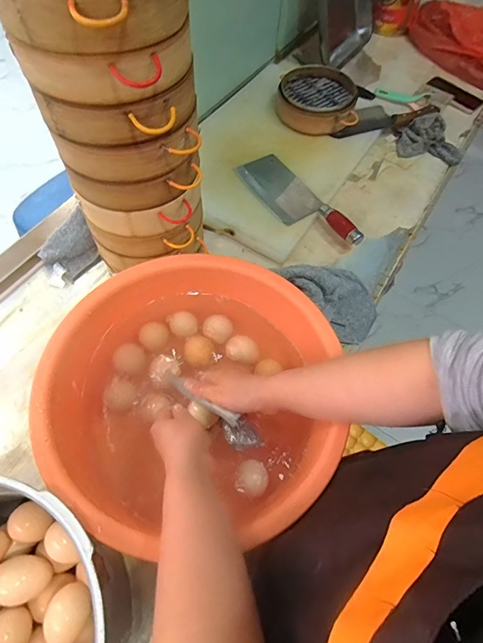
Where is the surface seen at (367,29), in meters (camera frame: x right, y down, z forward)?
(0.357, -0.831, 1.091)

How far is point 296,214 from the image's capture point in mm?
738

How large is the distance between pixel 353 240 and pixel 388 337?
0.902 metres

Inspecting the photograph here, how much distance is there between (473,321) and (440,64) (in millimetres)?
939

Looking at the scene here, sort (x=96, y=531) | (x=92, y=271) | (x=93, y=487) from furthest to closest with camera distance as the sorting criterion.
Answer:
(x=92, y=271), (x=93, y=487), (x=96, y=531)

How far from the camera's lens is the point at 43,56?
347mm

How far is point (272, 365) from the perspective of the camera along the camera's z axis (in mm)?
542

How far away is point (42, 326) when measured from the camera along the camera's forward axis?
0.619 meters

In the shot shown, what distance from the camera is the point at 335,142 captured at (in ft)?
2.698

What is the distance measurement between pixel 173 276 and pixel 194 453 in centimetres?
24.6

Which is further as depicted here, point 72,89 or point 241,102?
point 241,102

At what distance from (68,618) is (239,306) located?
1.348 feet

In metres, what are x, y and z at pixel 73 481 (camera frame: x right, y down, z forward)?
(-0.173, 0.164, 0.393)

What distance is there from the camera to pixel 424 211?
2.581 feet

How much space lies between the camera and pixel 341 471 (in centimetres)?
37.6

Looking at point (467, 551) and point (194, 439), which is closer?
point (467, 551)

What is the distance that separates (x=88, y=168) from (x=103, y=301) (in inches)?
6.31

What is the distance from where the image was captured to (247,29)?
3.289 feet

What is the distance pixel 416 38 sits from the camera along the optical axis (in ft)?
3.576

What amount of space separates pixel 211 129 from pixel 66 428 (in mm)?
692

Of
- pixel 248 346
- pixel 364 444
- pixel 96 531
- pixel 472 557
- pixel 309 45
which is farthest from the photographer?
pixel 309 45

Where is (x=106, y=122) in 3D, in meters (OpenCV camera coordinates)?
(-0.140, -0.207, 0.397)
